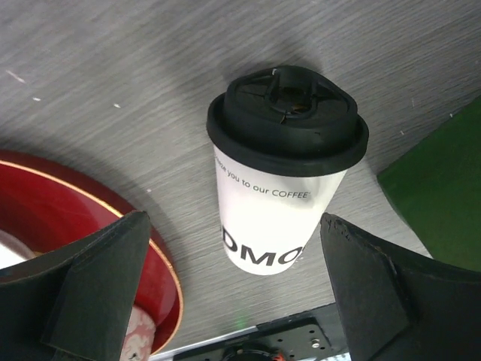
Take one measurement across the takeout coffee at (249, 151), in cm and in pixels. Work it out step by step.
True size ≈ 7.6 cm
Endpoints: (207, 124), (327, 201)
Size in the image = √((327 − 207)² + (201 − 124)²) = 143 px
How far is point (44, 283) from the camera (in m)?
0.069
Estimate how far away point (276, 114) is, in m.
0.141
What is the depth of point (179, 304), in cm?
29.0
